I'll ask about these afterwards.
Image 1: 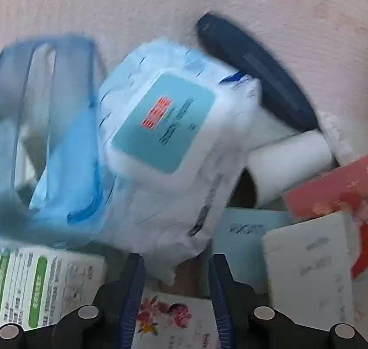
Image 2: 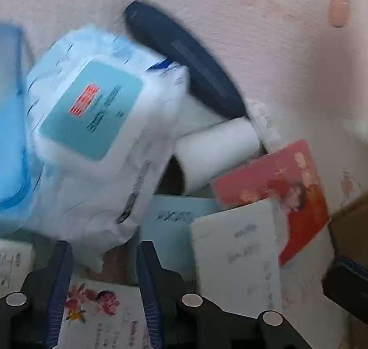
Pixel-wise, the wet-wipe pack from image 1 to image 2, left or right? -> left
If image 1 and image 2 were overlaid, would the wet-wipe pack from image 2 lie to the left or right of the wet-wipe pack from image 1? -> left
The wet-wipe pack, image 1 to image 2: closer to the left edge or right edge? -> left edge
